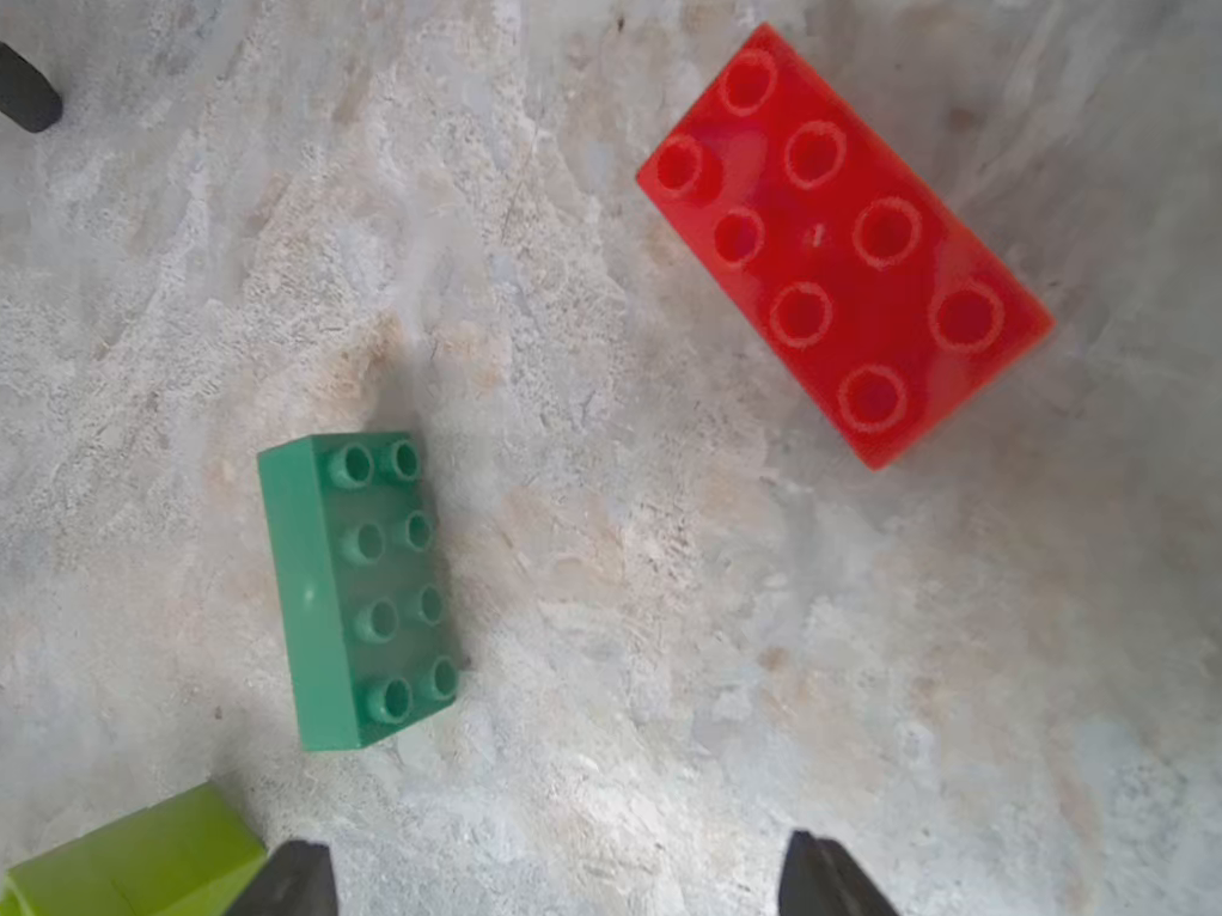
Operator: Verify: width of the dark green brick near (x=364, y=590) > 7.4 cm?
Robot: No
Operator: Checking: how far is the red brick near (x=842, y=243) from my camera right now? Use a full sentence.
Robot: In camera coordinates, the red brick near (x=842, y=243) has a depth of 12.6 cm.
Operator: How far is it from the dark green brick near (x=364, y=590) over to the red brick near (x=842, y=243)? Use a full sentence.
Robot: Measured in 3D, the distance from the dark green brick near (x=364, y=590) to the red brick near (x=842, y=243) is 11.8 cm.
